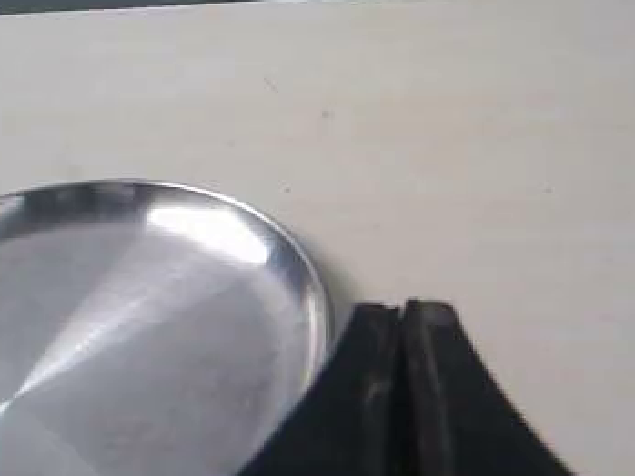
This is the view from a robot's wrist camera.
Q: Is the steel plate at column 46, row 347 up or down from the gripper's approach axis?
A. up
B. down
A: B.
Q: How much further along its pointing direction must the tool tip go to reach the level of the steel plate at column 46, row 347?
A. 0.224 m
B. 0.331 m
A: A.
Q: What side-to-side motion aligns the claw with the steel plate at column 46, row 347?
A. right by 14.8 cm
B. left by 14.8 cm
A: B.
